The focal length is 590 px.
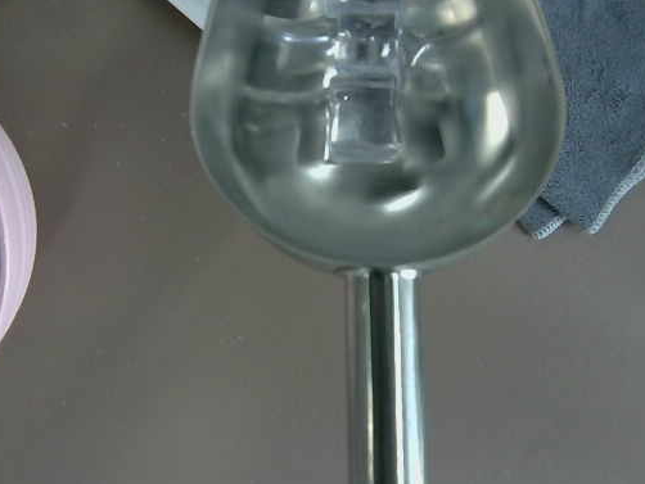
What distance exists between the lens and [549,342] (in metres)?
0.357

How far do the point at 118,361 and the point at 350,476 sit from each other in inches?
11.41

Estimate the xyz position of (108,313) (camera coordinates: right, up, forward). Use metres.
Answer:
(-0.125, -0.042, 0.352)

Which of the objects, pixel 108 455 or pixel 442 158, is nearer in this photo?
pixel 442 158

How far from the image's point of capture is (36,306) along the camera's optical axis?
35.1cm

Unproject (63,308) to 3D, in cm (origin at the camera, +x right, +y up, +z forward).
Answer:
(-15.1, -3.9, 35.2)

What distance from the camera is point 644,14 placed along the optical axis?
313 mm

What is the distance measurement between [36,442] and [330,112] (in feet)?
1.123

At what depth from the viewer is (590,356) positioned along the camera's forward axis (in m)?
0.359

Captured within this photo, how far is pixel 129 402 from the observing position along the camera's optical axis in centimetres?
36.3

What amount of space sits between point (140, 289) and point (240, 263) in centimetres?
6.0

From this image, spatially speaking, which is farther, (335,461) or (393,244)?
(335,461)

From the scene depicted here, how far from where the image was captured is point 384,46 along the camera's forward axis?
0.112 metres

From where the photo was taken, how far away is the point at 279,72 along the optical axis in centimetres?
12.2

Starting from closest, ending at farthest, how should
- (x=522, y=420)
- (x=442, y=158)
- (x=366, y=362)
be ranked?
(x=366, y=362) < (x=442, y=158) < (x=522, y=420)

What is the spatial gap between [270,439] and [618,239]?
0.240m

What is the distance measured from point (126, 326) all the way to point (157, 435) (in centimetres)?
7.1

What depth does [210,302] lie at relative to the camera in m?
0.351

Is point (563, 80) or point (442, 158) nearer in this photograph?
point (442, 158)

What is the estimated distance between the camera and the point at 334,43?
0.114 meters

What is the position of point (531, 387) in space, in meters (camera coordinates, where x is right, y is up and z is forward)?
(0.127, -0.088, 0.363)

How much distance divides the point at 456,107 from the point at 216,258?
9.54 inches

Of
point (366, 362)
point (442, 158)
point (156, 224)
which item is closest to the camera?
point (366, 362)
